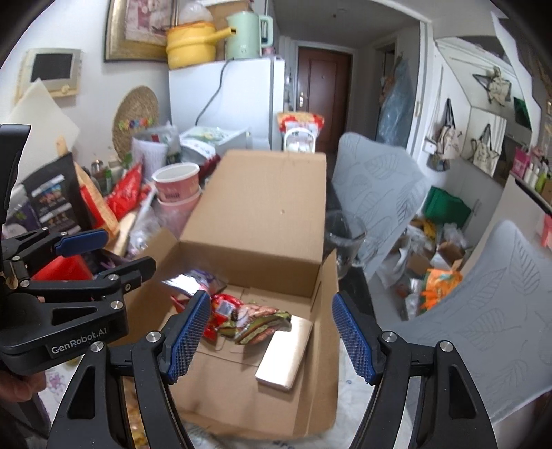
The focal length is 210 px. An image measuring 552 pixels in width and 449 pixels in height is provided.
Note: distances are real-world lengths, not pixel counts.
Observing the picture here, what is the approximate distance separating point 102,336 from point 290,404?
0.237 metres

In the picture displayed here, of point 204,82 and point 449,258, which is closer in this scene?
point 204,82

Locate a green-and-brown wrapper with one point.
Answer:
(262,318)

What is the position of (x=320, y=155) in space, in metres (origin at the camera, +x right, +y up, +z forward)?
(0.103, 0.169, 0.422)

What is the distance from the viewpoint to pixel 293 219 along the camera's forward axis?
1.100ft

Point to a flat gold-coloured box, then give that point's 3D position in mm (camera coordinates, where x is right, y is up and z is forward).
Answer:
(285, 356), at (16, -146, 228)

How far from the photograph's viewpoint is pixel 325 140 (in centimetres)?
339.8

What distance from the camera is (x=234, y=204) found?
359 mm

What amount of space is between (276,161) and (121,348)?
1.353 feet

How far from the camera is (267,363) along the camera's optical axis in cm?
22.0

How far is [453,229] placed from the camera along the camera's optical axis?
4.170ft

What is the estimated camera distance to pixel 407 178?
0.410 metres

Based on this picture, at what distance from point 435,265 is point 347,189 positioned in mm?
956

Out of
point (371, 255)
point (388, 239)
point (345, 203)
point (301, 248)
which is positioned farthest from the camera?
point (345, 203)

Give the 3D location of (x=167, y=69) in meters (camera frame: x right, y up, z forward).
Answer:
(-0.510, 0.804, 0.702)

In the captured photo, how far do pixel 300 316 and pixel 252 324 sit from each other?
10.2cm

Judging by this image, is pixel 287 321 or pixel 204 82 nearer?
pixel 287 321

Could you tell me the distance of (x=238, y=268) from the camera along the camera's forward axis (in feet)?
1.097

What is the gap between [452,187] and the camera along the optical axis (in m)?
1.429
